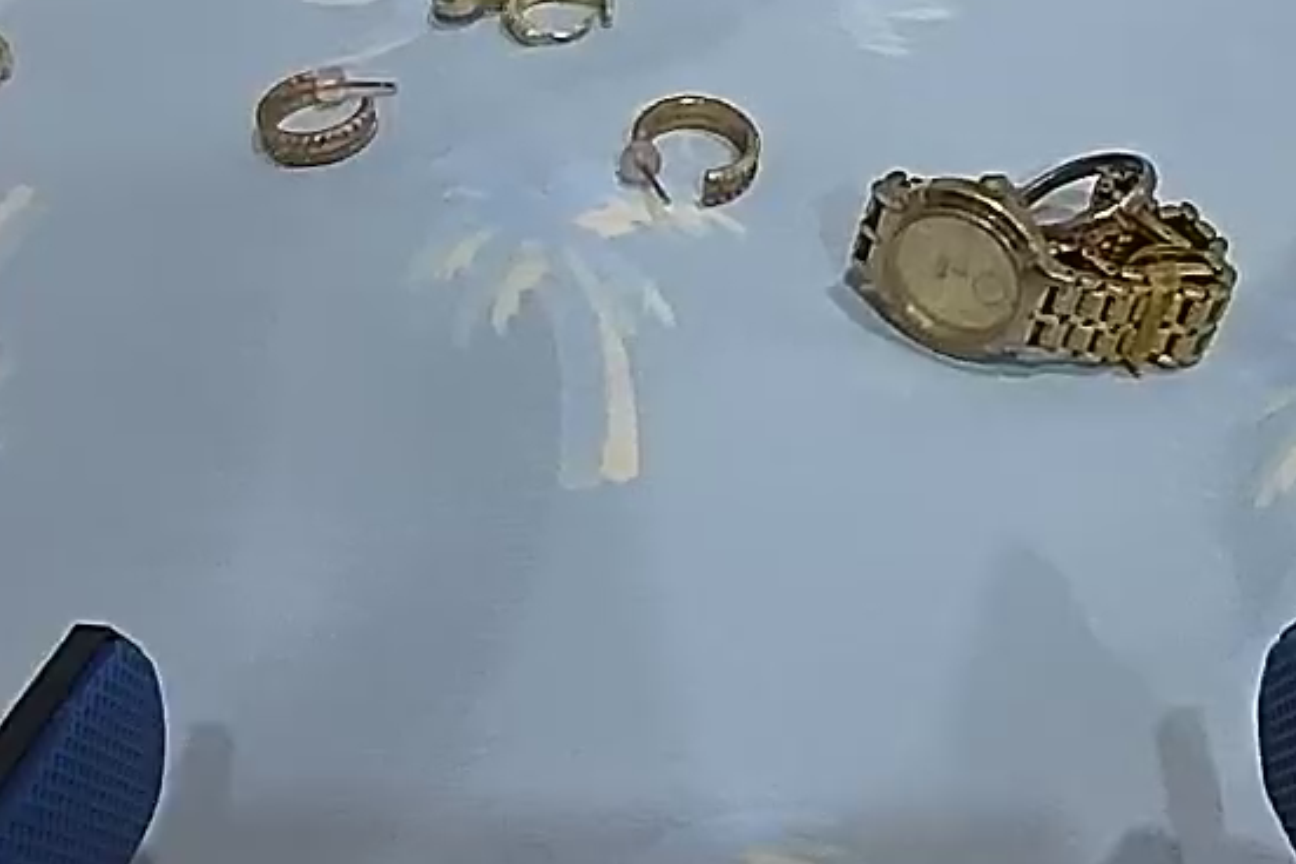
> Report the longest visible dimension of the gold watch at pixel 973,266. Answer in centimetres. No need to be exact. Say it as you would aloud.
Five centimetres.
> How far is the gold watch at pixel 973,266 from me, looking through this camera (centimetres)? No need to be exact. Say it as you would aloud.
Seventeen centimetres.
